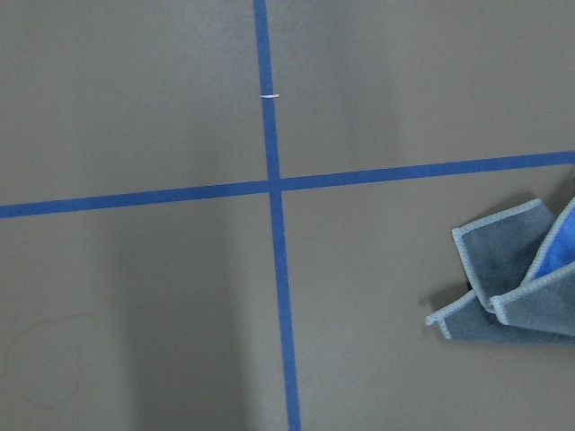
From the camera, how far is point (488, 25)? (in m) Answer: roughly 0.335 metres
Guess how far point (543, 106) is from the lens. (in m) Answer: roughly 0.333 metres
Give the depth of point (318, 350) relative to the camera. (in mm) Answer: roughly 332 millimetres
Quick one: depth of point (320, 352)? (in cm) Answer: roughly 33.2 centimetres
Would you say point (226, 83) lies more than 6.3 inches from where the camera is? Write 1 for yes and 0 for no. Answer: 1
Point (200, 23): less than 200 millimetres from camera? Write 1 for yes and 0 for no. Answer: 0
